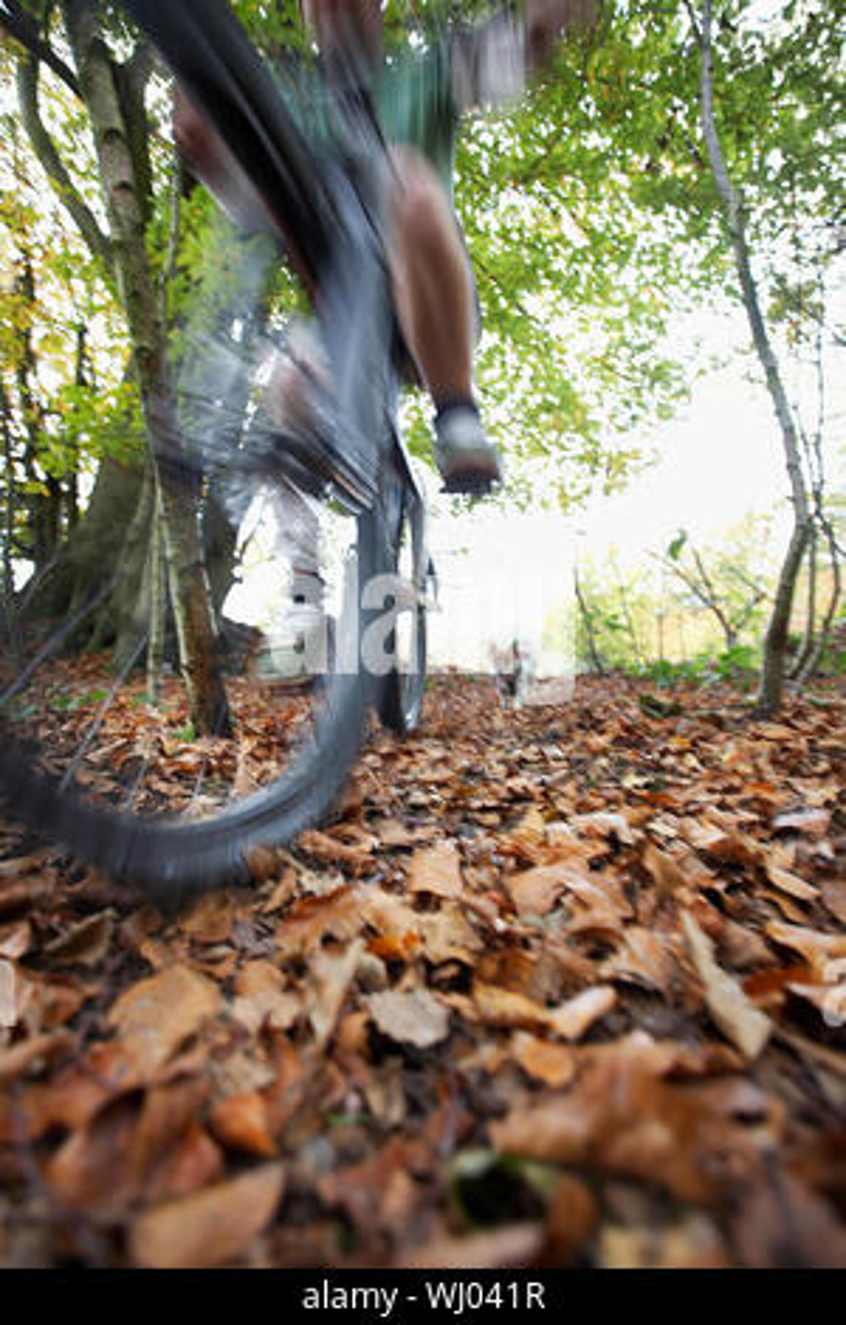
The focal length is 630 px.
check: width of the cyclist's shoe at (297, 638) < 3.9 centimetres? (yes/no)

No

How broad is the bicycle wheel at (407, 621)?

5.9 centimetres

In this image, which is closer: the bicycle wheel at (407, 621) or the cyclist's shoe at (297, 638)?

The cyclist's shoe

